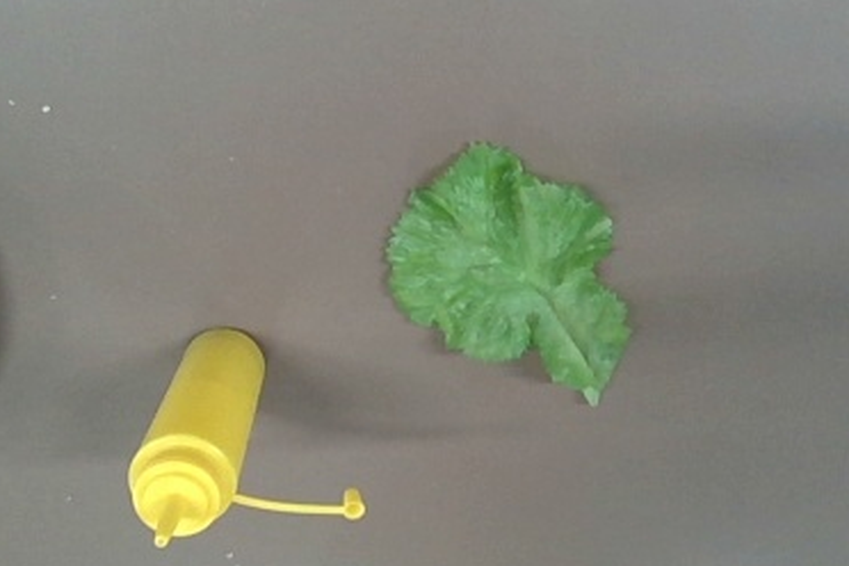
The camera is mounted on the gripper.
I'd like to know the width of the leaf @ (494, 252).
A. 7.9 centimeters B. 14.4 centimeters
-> B. 14.4 centimeters
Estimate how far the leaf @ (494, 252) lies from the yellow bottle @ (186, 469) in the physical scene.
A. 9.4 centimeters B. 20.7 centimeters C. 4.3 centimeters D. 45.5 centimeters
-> B. 20.7 centimeters
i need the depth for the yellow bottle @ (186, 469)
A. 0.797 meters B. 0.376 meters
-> B. 0.376 meters
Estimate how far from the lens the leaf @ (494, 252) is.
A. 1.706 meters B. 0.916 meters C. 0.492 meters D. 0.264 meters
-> C. 0.492 meters
